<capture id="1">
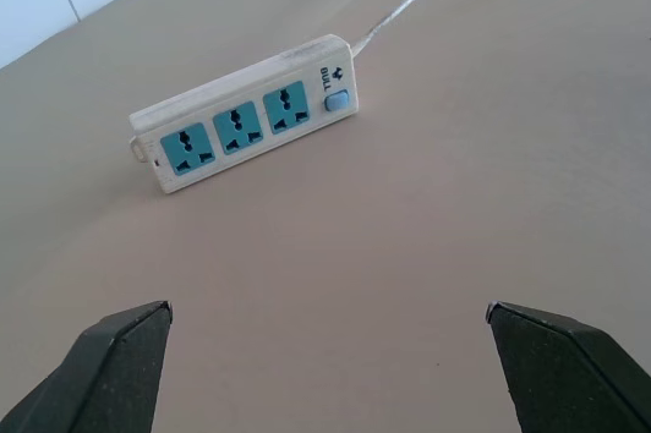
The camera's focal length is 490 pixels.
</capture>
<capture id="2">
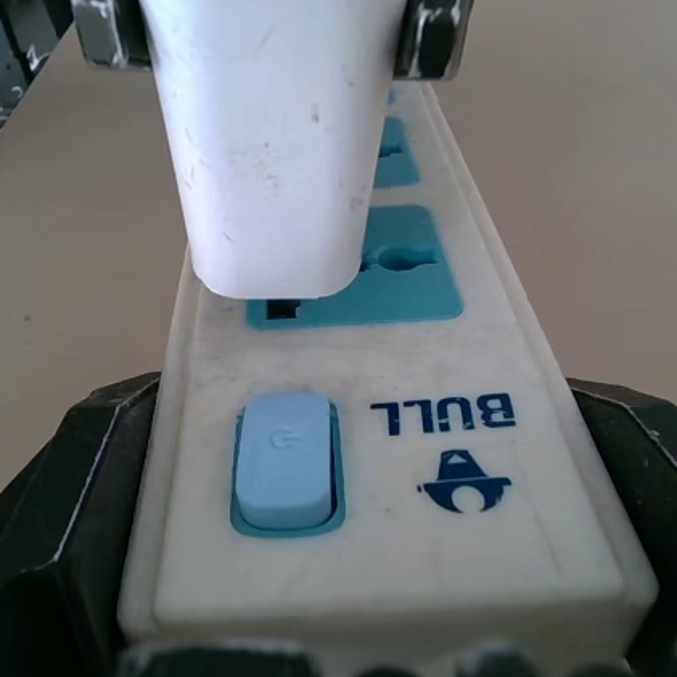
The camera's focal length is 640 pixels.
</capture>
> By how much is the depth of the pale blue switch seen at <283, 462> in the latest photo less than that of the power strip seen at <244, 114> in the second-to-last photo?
27.5cm.
